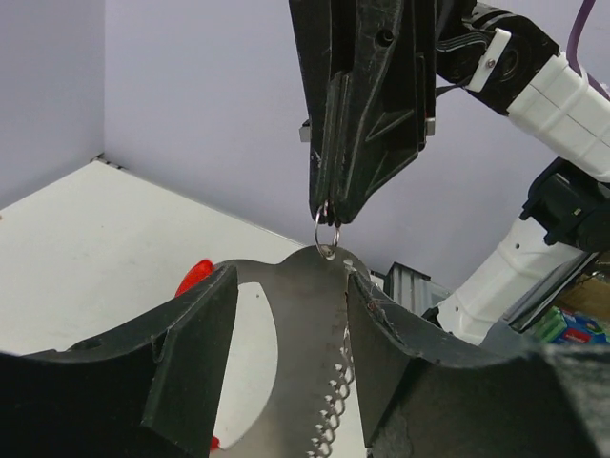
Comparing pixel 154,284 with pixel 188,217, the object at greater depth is pixel 188,217.
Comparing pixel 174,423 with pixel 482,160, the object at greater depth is pixel 482,160.
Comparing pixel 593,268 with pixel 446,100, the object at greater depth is pixel 593,268.
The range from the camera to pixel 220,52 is 0.71 metres.
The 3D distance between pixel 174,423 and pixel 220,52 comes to 0.75 metres.
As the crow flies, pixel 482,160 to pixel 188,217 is 0.60 metres.
